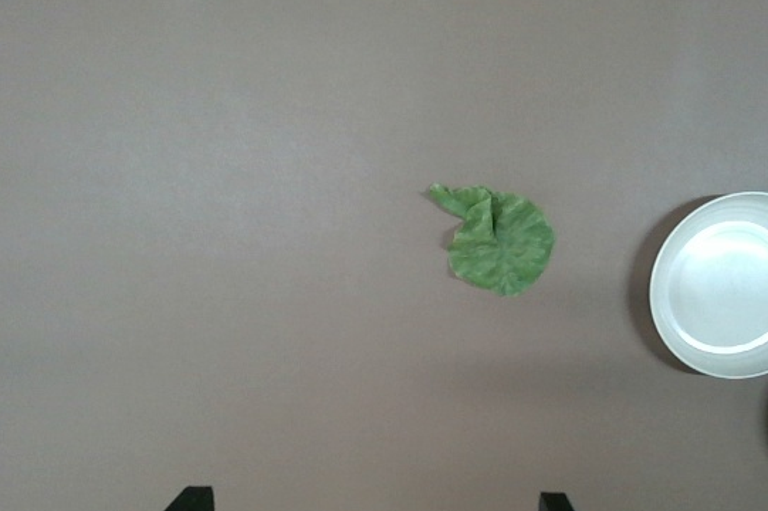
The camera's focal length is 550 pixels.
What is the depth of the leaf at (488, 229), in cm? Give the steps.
Physical size ≈ 10.0 cm
Endpoints: (476, 284), (497, 191)
Apparent size = √((497 - 476)² + (284 - 191)²) = 95 px
Depth = focal length · physical size / apparent size = 550 · 10.0 / 95 = 57.9 cm
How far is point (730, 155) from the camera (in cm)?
57.7
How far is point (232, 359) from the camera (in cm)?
61.1
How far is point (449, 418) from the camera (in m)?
0.621
